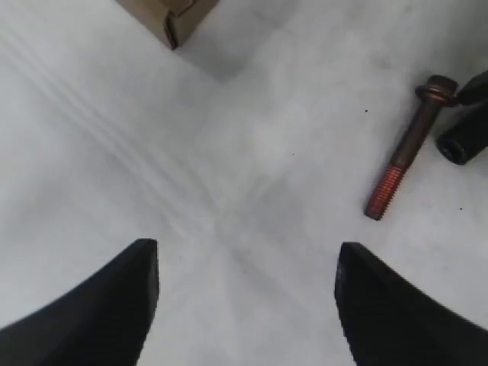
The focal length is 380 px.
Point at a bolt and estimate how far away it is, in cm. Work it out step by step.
Position in the image: (436, 94)
Edges: (370, 197), (448, 77)
Size in pixels = √((448 - 370)² + (197 - 77)²) = 143 px
Physical size ≈ 6.7 cm
Depth = focal length × physical size / size in pixels = 380 × 6.7 / 143 = 17.8 cm
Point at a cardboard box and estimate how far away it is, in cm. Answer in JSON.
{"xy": [171, 19], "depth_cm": 14.4}
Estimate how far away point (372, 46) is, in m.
0.189
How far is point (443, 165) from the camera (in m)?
0.197
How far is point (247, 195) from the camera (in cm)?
18.7
